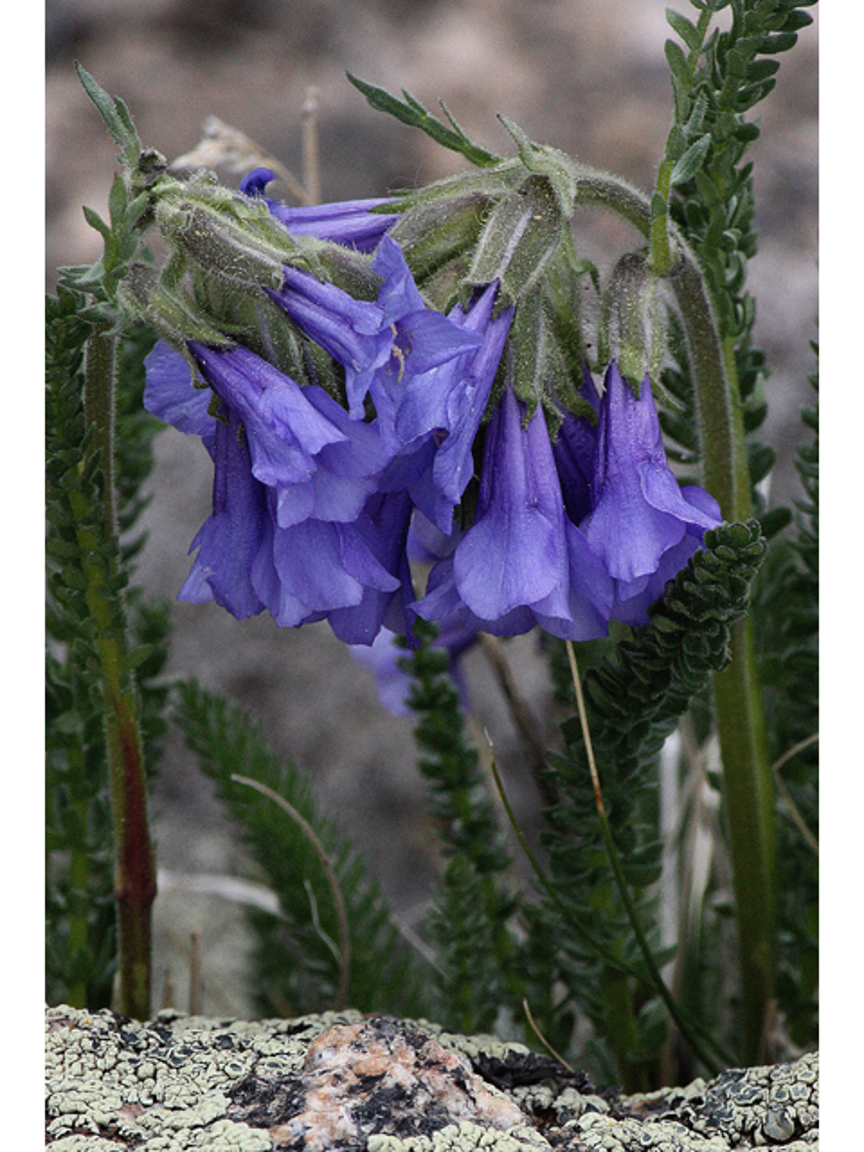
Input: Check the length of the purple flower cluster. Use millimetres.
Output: approximately 54mm
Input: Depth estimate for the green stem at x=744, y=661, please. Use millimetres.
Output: approximately 216mm
